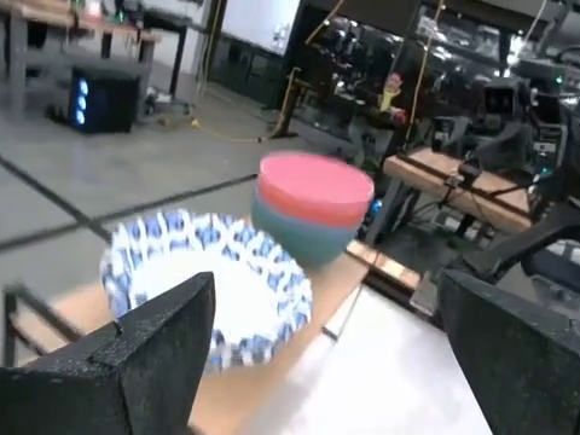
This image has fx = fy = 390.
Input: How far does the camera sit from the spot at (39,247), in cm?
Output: 188 cm
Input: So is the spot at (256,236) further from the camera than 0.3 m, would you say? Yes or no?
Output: Yes
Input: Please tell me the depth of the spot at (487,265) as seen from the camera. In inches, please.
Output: 29 in
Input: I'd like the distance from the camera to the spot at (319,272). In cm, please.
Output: 58 cm
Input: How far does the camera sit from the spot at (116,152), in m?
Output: 3.11 m
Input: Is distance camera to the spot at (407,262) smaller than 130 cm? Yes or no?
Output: No
